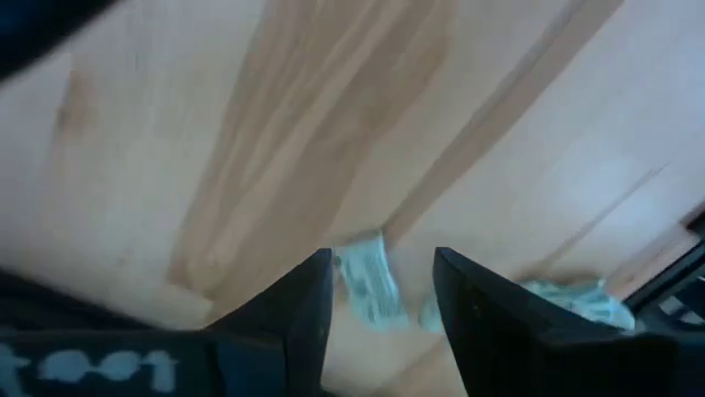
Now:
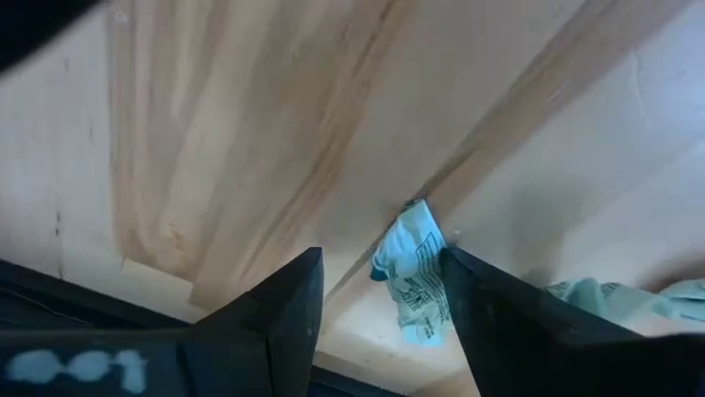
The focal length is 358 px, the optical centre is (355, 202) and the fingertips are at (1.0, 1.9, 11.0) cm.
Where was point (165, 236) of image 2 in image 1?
[209, 262]
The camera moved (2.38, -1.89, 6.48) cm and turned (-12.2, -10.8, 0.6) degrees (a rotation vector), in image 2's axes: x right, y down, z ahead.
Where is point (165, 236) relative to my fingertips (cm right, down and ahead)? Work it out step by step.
In image 1: (209, 262)
Lens distortion: small
Without the rotation = (209, 262) rotated by (12.2, 10.8, -0.6) degrees = (285, 185)
Disparity in x = 285 - 165 = 120 px
Pixels from centre = 285 - 355 = -70 px
Depth = (focal length * move right - pixels from centre * move ahead) / disparity = (358 * 2.38 - (-70) * 6.48) / 120 = (852.04 - (-453.6)) / 120 = 1305.64 / 120 = 10.9 cm
Right of the camera = (x - centre x) * depth / focal length = (165 - 355) * 10.9 / 358 = -5.8 cm
Down from the camera = (y - centre y) * depth / focal length = (236 - 202) * 10.9 / 358 = 1.0 cm
Offset = (right, down, depth) - fingertips = (-5.8, 1.0, 10.9) - (1.0, 1.9, 11.0) = (-6.8, -0.9, -0.1) cm
Between the fingers? no
